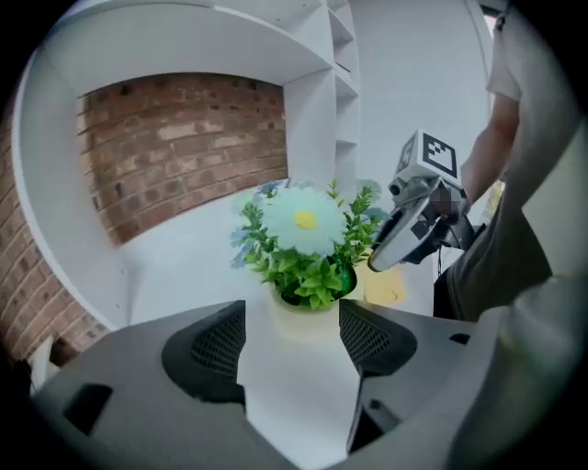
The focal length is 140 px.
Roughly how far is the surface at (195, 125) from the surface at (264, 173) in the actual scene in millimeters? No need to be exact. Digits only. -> 349
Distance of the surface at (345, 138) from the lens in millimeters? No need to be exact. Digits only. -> 616
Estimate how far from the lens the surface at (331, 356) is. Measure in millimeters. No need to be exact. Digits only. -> 134
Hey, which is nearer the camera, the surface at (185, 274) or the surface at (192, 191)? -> surface at (185, 274)
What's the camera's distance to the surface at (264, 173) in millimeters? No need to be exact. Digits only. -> 616
